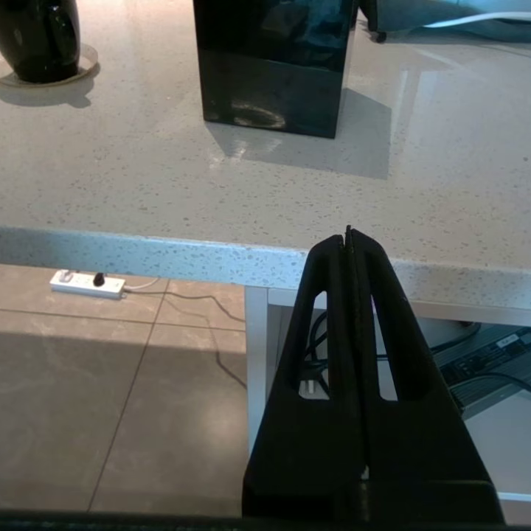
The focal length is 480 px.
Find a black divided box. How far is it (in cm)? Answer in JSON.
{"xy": [270, 41], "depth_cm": 37.3}
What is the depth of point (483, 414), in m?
0.597
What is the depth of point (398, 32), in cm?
64.6
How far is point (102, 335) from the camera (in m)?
1.175
